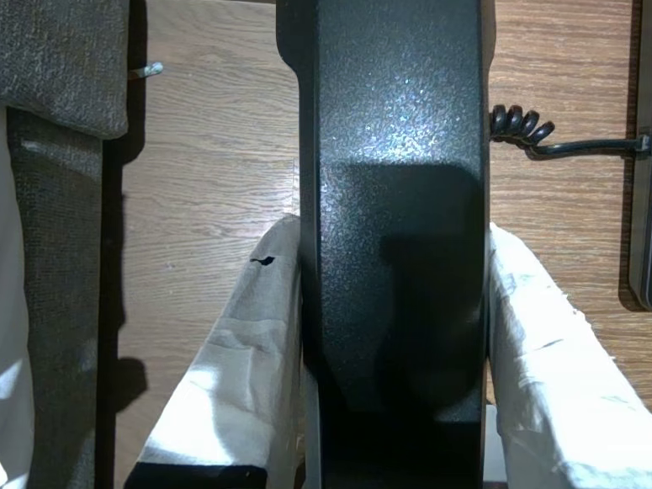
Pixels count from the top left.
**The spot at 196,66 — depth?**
Estimated at 85.5 cm.

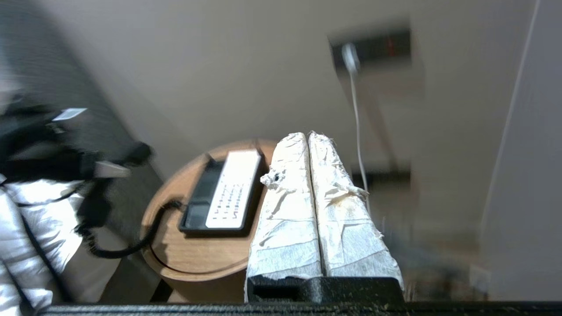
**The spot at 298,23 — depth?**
Estimated at 63.8 cm.

